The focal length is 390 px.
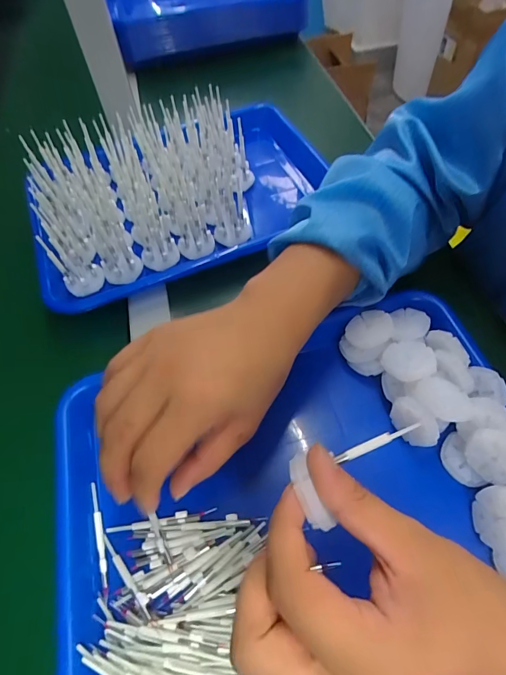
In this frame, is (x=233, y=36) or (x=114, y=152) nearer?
(x=114, y=152)

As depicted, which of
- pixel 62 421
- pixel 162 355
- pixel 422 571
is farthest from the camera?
pixel 62 421

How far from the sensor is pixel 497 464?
0.260m

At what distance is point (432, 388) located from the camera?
0.927 feet

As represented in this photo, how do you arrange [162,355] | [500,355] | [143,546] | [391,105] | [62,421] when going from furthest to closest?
[391,105] → [500,355] → [62,421] → [143,546] → [162,355]

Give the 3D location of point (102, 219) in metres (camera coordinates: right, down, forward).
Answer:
(-0.162, -0.128, 0.424)

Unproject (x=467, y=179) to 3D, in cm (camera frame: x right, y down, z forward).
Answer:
(16.3, -12.0, 30.0)

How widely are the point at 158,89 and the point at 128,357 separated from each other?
2.212 ft

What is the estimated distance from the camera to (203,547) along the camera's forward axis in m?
0.263

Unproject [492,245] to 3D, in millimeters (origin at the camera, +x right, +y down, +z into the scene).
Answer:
(207, -80, 341)

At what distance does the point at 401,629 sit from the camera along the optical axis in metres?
0.151

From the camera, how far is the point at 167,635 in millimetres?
232

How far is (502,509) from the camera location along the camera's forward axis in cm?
24.8

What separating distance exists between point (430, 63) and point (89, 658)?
275.6 cm

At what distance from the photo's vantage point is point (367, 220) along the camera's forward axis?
31.1 cm

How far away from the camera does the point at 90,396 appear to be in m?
0.315

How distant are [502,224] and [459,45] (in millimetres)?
1557

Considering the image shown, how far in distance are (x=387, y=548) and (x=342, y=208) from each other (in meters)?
0.246

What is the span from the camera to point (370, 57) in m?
1.936

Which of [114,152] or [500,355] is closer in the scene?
[500,355]

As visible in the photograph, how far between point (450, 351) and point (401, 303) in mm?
66

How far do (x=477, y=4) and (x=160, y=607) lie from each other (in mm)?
1926

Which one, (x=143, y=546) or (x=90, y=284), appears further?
(x=90, y=284)
